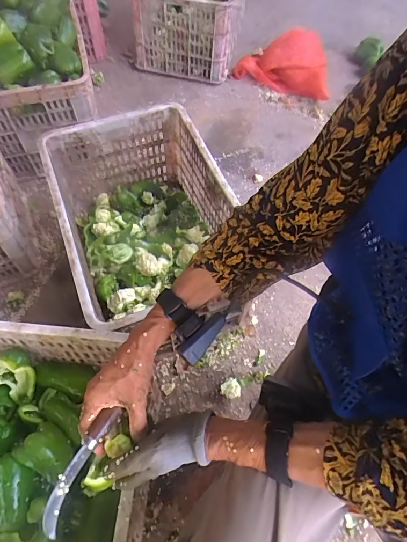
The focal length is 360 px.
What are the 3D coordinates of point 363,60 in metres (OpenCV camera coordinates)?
(0.741, -0.977, 1.686)

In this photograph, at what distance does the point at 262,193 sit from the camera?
1.408ft

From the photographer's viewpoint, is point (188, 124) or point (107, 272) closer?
point (107, 272)

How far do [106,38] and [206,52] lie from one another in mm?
624

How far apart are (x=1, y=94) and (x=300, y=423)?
3.358 feet

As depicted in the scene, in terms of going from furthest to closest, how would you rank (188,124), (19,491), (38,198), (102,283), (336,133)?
(38,198), (188,124), (102,283), (19,491), (336,133)

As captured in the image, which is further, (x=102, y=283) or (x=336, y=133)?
(x=102, y=283)

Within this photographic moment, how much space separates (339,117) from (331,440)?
299 millimetres

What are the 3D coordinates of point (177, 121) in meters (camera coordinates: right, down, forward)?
(-0.071, -0.417, 1.014)

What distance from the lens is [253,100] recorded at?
1.500m

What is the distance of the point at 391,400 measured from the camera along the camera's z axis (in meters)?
0.368

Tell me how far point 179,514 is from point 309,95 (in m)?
1.553

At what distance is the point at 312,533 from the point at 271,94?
1.553 m

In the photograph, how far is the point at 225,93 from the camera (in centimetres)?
158.5

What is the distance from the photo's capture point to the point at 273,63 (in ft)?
5.234

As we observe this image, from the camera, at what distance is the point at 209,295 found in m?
0.457

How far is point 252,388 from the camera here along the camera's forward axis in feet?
2.877

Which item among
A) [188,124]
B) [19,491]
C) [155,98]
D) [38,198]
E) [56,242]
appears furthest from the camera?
[155,98]

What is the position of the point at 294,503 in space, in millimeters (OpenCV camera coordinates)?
(95, 243, 379)

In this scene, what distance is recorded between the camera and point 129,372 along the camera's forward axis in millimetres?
430

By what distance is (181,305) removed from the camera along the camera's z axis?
0.448 meters

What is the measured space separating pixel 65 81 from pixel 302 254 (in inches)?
34.39

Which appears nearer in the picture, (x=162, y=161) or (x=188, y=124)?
(x=188, y=124)
